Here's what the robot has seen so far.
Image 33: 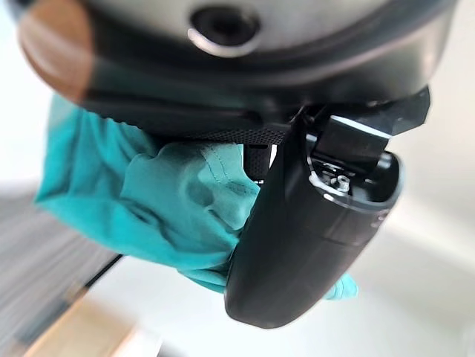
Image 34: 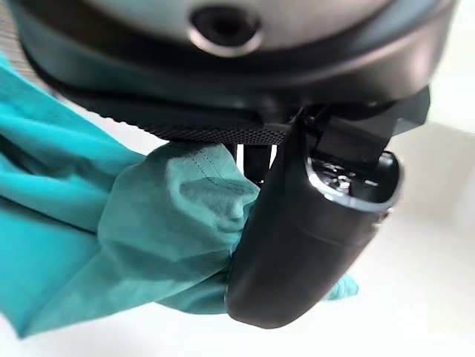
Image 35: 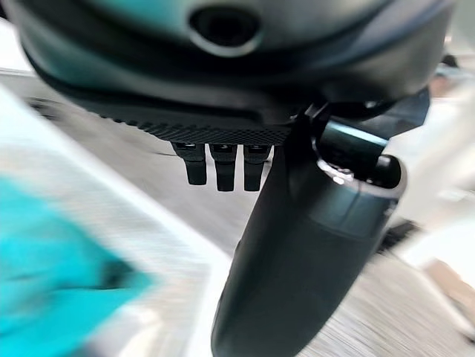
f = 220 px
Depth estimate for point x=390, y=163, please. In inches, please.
2.7 inches
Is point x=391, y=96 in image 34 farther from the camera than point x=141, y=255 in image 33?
no
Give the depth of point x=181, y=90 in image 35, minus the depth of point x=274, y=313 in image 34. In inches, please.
-1.2 inches
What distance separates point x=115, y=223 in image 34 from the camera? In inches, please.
3.8 inches
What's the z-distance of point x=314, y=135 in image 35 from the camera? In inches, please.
2.5 inches
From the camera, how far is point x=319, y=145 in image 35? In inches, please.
2.5 inches
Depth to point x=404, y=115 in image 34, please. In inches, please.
2.4 inches
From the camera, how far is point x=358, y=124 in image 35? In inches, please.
2.4 inches
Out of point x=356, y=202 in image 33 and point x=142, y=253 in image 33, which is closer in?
point x=356, y=202 in image 33
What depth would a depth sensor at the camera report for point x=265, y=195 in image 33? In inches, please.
2.9 inches
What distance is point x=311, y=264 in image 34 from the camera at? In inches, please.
2.8 inches
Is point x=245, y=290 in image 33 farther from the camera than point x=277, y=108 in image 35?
yes
